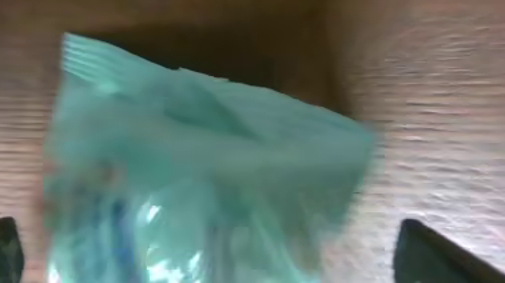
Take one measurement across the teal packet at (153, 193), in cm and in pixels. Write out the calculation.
True span ≈ 8.2 cm
Edges: (45, 175), (339, 226)
Span in pixels = √((339 − 45)² + (226 − 175)²) = 298 px
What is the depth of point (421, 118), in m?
0.105
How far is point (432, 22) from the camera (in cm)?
9.9
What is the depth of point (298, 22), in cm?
10.4
